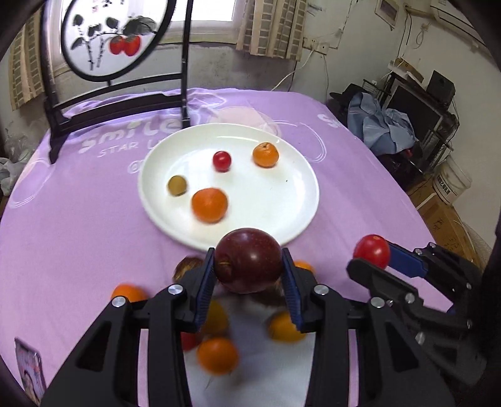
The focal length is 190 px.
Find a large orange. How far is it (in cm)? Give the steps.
Location: (209, 202)
Opposite edges: (191, 205), (227, 205)
Apparent span = 227 - 191 = 36 px
Real span ≈ 4.2 cm
Depth = focal length × real span / apparent span = 190 × 4.2 / 36 = 22.2 cm
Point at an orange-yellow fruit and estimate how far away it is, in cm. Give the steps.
Location: (265, 154)
Opposite edges: (252, 154), (278, 154)
Apparent span = 278 - 252 = 26 px
Real span ≈ 4.2 cm
Depth = focal length × real span / apparent span = 190 × 4.2 / 26 = 30.7 cm
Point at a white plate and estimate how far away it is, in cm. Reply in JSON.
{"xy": [277, 199], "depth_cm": 27.8}
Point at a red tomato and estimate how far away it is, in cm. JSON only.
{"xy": [373, 248], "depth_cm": 10.3}
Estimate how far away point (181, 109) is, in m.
0.353
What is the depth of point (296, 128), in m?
0.411
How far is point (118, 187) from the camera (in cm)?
24.6
